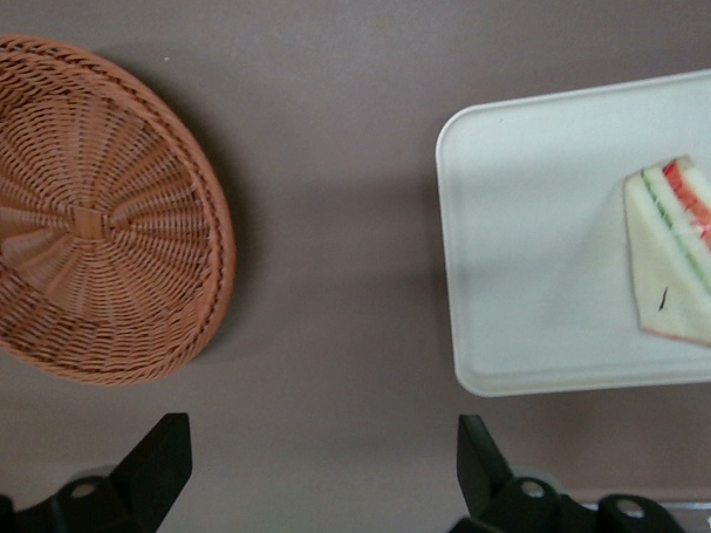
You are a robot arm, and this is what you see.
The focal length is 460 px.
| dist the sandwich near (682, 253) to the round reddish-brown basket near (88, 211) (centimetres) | 48 |
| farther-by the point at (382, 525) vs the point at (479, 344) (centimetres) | 9 |
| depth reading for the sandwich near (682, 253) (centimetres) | 32 |
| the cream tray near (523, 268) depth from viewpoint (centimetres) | 40 |
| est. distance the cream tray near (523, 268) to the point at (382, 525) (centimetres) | 34 |
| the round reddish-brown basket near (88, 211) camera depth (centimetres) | 41 |
